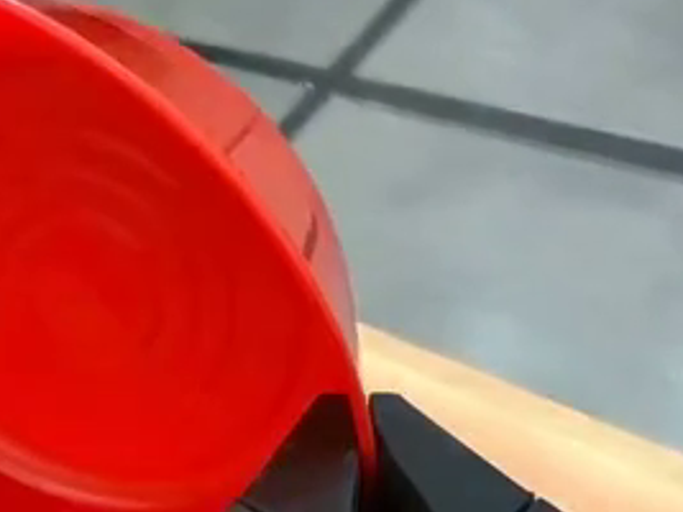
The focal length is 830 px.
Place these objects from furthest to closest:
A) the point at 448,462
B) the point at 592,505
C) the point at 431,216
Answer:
the point at 431,216, the point at 592,505, the point at 448,462

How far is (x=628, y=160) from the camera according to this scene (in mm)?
1811

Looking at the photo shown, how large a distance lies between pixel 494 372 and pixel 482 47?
1.00 metres

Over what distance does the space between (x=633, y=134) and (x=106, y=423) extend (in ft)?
6.08

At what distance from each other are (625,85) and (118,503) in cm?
198.9

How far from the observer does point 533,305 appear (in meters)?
1.60

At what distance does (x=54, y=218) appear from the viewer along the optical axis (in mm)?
146

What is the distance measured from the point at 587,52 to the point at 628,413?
3.317 ft

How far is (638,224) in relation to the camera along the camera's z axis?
168.8 centimetres

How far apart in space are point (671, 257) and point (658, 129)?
0.37 m

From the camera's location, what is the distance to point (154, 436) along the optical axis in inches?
5.98

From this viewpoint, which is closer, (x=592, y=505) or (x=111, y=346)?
(x=111, y=346)

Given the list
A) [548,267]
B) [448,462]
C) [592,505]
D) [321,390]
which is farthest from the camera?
[548,267]

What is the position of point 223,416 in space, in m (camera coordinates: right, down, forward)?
(-0.021, 0.029, 0.147)

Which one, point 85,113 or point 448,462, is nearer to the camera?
point 448,462

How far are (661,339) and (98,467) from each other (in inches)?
58.18

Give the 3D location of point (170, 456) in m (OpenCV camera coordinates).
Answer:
(-0.032, 0.037, 0.152)

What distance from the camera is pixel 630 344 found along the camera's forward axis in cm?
149.9

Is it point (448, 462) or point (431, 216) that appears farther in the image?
point (431, 216)

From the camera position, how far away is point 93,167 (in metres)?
0.14

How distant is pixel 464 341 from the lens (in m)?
1.57

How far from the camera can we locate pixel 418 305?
1.66 meters

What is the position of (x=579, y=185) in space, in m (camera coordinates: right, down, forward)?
(0.498, -0.146, 1.790)
